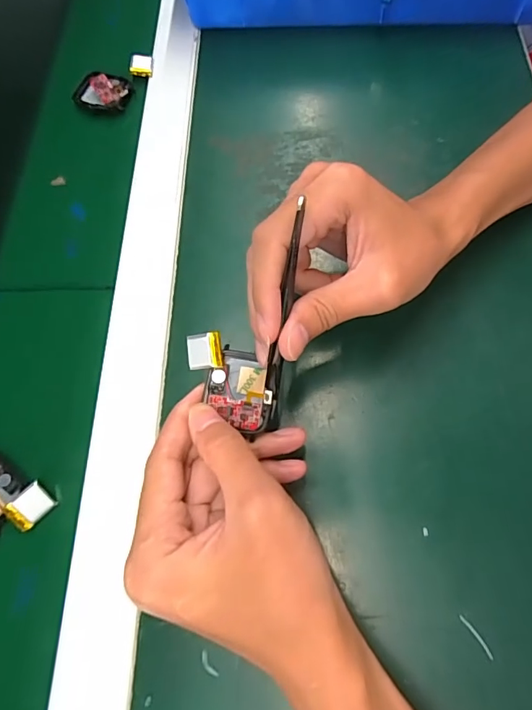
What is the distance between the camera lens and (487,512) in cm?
26.2

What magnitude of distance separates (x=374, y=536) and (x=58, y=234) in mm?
306

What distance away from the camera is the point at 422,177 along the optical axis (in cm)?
33.3

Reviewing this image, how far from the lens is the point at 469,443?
0.276 m

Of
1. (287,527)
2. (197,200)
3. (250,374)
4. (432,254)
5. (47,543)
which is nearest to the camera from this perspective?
(287,527)

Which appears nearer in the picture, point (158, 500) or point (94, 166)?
point (158, 500)

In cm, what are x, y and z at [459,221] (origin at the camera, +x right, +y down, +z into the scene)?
(11.2, -7.9, 24.8)

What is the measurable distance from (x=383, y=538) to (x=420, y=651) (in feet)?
0.177

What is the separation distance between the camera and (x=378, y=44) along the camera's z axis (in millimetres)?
388

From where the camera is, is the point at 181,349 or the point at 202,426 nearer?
the point at 202,426

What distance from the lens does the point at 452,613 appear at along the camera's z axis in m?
0.251

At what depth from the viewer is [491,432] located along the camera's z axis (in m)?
0.276

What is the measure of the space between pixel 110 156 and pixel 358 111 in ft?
0.693

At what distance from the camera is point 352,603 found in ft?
0.852

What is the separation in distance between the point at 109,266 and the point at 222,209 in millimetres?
93

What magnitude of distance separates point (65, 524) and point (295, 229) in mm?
218

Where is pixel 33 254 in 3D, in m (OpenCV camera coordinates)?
(-0.173, -0.080, 0.354)

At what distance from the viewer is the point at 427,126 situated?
0.352 m

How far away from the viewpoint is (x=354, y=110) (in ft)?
1.191

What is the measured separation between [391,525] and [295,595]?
0.288 ft

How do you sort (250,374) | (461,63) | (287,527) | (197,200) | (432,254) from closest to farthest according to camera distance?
1. (287,527)
2. (432,254)
3. (250,374)
4. (197,200)
5. (461,63)

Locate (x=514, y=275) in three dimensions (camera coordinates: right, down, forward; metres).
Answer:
(0.177, -0.058, 0.304)

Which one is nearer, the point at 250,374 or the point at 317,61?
the point at 250,374
